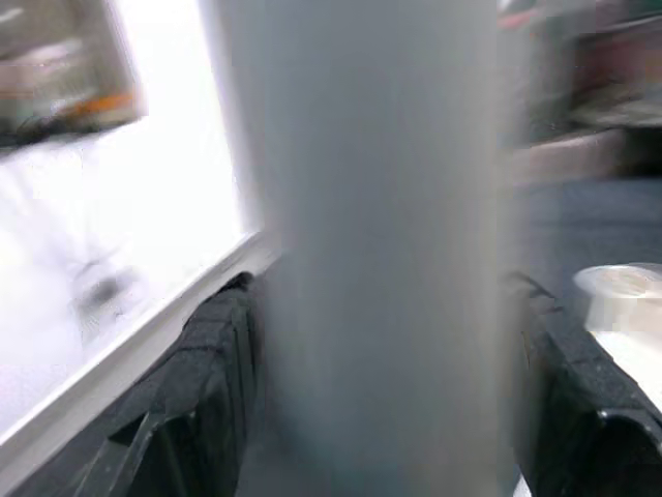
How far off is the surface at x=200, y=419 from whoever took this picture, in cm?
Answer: approx. 6.4 cm
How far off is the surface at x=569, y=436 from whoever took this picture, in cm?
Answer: approx. 6.3 cm
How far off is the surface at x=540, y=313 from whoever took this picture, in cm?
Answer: approx. 7.7 cm
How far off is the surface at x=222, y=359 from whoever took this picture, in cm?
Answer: approx. 7.0 cm
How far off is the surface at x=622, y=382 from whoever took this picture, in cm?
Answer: approx. 6.5 cm
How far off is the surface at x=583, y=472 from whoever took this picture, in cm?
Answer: approx. 6.2 cm
